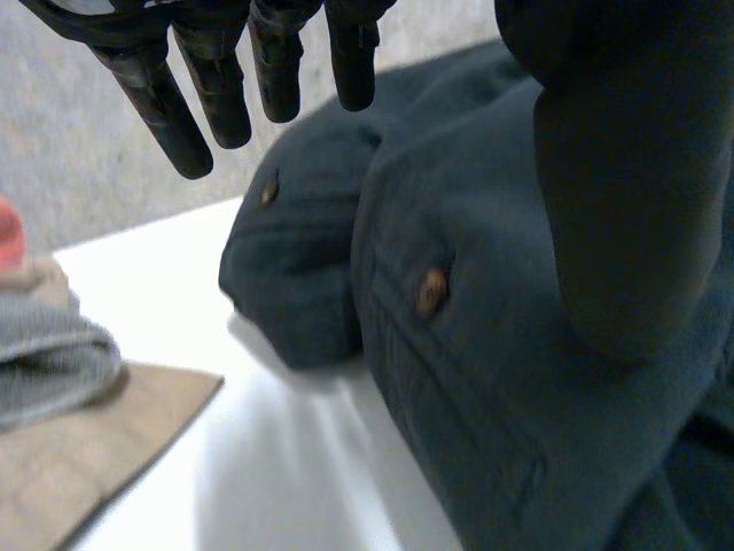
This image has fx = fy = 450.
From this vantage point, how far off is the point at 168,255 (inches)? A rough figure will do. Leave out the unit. 21
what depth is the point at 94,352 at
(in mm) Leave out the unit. 274
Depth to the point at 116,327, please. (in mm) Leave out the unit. 421
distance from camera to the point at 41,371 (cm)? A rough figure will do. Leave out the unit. 26
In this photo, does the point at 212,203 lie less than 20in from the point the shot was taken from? no
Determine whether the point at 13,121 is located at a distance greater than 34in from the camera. no
